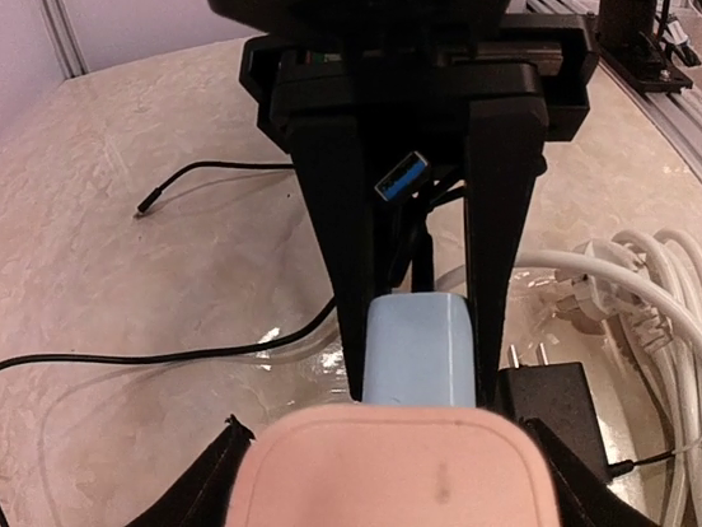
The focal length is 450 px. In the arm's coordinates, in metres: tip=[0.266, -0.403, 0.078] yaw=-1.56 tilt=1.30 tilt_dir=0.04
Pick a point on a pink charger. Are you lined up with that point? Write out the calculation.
Pink charger: pixel (332, 466)
Spot straight below the gripper: (404, 507)
Error right in the image ~ -0.004 m
Error up in the image ~ -0.017 m (as if seen from straight overhead; perspective puts the point's pixel above the landing spot)
Image right, in the arm's axes = (cos(yaw), sin(yaw)) = (cos(-1.56), sin(-1.56)) = (0.011, -1.000)
Image up, in the arm's axes = (-sin(yaw), cos(yaw)) = (1.000, 0.011)
Move = error right * image right + error up * image up = -0.004 * (0.011, -1.000) + (-0.017) * (1.000, 0.011) = (-0.017, 0.004) m
Target = tip + move = (0.266, -0.403) + (-0.017, 0.004) = (0.249, -0.399) m
Distance to move = sqrt((-0.017)**2 + 0.004**2) = 0.017 m
Lined up (within 0.02 m)? 0.017 < 0.02, so yes
